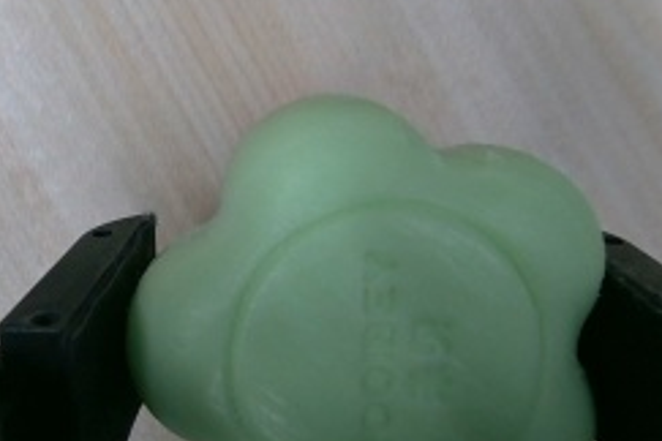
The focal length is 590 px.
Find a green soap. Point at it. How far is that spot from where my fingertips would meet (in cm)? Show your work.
Where the fingertips would meet: pixel (334, 243), depth ≈ 11.2 cm
Green soap: pixel (355, 325), depth ≈ 6.5 cm
Forward = object depth − fingertip depth = 6.5 − 11.2 = -4.7 cm
Right of the fingertips ≈ -0.1 cm
Down from the fingertips ≈ 0.6 cm
Distance = √(forward² + right² + down²) = √((-4.7)² + (-0.1)² + 0.6²) = 4.7 cm
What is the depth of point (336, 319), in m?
0.065
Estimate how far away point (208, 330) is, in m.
0.069
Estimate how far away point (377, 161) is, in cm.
6.7
